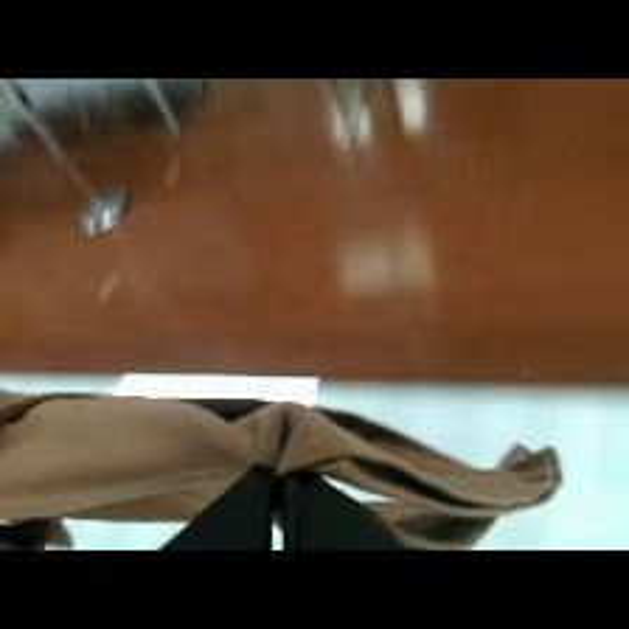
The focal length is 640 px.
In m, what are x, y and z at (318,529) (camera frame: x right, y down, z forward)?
(0.010, 0.040, 0.145)

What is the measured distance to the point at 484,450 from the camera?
2.091 feet

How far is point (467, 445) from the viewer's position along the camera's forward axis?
0.646 metres

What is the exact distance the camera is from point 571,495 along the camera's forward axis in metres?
0.584

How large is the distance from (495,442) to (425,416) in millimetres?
75

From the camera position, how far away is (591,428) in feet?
2.006

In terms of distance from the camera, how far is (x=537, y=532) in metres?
0.574

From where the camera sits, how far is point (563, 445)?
611 millimetres

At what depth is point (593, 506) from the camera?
0.574 m

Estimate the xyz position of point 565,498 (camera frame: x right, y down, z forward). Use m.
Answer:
(0.265, 0.134, 0.584)

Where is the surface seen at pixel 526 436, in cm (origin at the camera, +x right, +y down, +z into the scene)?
(24.7, 8.4, 62.8)

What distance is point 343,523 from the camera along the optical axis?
5.71 inches

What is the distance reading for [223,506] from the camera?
5.97 inches
